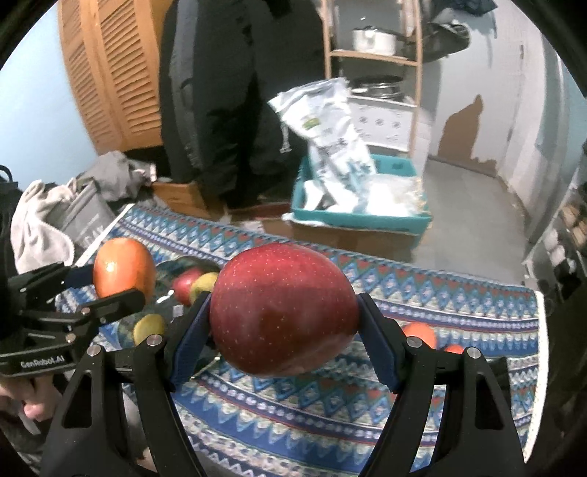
Operator: The spot at (174, 190) vs the spot at (281, 414): is the first one nearer the camera?
Robot: no
Operator: camera to the spot at (133, 222) distance pls
In centimetres, please.
Robot: 55.0 centimeters
Operator: What distance is the spot at (306, 97) from the camera at? In centimetres, please.
Robot: 46.9 centimeters
Operator: How far back from the lens is the spot at (192, 176)? In centimetres, please.
Robot: 72.2 centimeters
Operator: From the camera, how far is the spot at (323, 78)? In centimetres, please.
Robot: 58.0 centimeters
Operator: How far away does the spot at (244, 280) sit from the point where this was shot? In centimetres, please.
Robot: 9.0 centimeters
